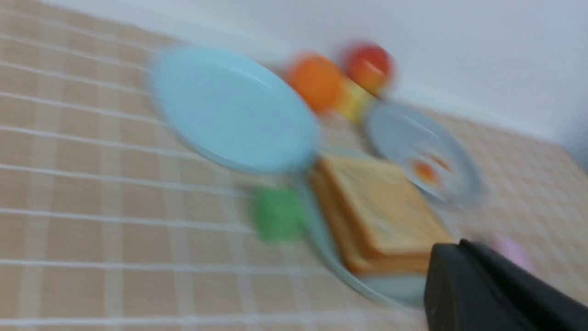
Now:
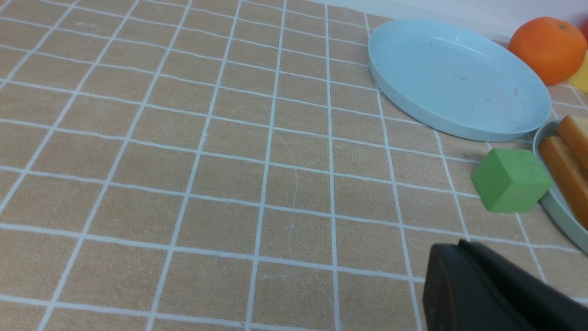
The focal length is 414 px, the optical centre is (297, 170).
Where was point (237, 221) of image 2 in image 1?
[8, 282]
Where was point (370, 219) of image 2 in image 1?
[154, 264]
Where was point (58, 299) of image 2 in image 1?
out of view
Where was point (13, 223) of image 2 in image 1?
out of view
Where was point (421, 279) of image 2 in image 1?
[194, 318]
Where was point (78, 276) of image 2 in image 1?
out of view
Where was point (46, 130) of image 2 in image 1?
out of view
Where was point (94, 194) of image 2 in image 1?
out of view
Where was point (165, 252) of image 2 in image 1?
out of view
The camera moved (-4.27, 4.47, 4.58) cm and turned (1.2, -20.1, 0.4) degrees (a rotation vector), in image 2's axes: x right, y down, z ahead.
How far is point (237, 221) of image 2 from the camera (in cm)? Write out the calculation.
Match in image 1: (8, 282)
Lens distortion: small
With the camera's turn undone = (8, 282) rotated by (-1.2, 20.1, -0.4) degrees = (187, 275)
Disparity in y = 275 − 221 = 54 px
Pixels from centre = 275 − 170 = 105 px
Depth = (focal length × move down − pixels from centre × move ahead) / disparity = (414 × 4.47 − 105 × 4.58) / 54 = (1850.58 − 480.9) / 54 = 1369.68 / 54 = 25.4 cm
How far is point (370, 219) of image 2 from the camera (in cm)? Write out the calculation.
Match in image 1: (154, 264)
Lens distortion: small
With the camera's turn undone = (154, 264) rotated by (-1.2, 20.1, -0.4) degrees = (305, 268)
Disparity in x = 305 − 370 = -65 px
Pixels from centre = 305 − 297 = 8 px
Depth = (focal length × move right − pixels from centre × move ahead) / disparity = (414 × (-4.27) − 8 × 4.58) / (-65) = (-1767.78 − 36.64) / (-65) = -1804.42 / (-65) = 27.8 cm
